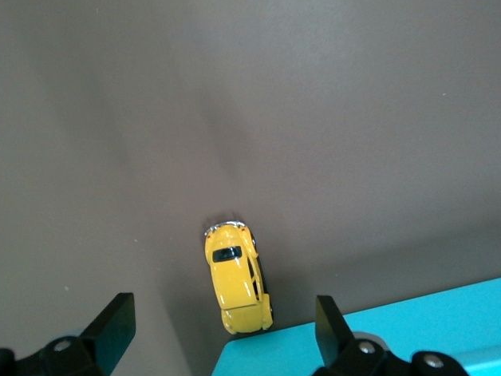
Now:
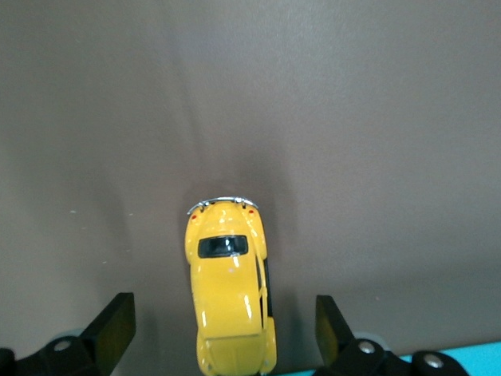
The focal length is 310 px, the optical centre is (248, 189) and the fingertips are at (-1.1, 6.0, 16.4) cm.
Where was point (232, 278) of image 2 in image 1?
[235, 273]
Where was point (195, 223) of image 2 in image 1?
[210, 240]
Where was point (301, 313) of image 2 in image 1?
[286, 288]
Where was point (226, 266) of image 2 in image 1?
[230, 266]
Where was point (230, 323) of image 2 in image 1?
[238, 299]
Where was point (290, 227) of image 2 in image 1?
[273, 235]
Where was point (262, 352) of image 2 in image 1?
[260, 315]
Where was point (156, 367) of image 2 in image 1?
[200, 330]
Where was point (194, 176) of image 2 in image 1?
[206, 211]
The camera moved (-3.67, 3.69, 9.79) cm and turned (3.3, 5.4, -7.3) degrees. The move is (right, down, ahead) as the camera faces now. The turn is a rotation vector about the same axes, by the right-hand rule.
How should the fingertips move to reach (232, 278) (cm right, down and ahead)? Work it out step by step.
Match in image 1: (235, 273)
Lens distortion: small
Without the rotation = (235, 273) rotated by (-3.3, -5.4, 7.3) degrees = (193, 289)
Shift in x = 193 - 232 = -39 px
Pixels from centre = 193 - 248 = -55 px
Depth = (focal length · move right - pixels from centre · move ahead) / shift = (310 · (-3.67) - (-55) · 9.79) / (-39) = (-1137.7 - (-538.45)) / (-39) = -599.25 / (-39) = 15.4 cm
Right of the camera = (x - centre x) · depth / focal length = (232 - 248) · 15.4 / 310 = -0.8 cm
Down from the camera = (y - centre y) · depth / focal length = (278 - 189) · 15.4 / 310 = 4.4 cm
Offset = (right, down, depth) - fingertips = (-0.8, 4.4, 15.4) - (-1.1, 6.0, 16.4) = (0.3, -1.6, -1.0) cm
Between the fingers? maybe
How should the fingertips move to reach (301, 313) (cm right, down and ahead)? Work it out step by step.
Match in image 1: (286, 288)
Lens distortion: small
Without the rotation = (286, 288) rotated by (-3.3, -5.4, 7.3) degrees = (243, 310)
Shift in x = 243 - 301 = -58 px
Pixels from centre = 243 - 248 = -5 px
Depth = (focal length · move right - pixels from centre · move ahead) / shift = (310 · (-3.67) - (-5) · 9.79) / (-58) = (-1137.7 - (-48.95)) / (-58) = -1088.75 / (-58) = 18.8 cm
Right of the camera = (x - centre x) · depth / focal length = (301 - 248) · 18.8 / 310 = 3.2 cm
Down from the camera = (y - centre y) · depth / focal length = (313 - 189) · 18.8 / 310 = 7.5 cm
Offset = (right, down, depth) - fingertips = (3.2, 7.5, 18.8) - (-1.1, 6.0, 16.4) = (4.3, 1.5, 2.4) cm
Between the fingers? no
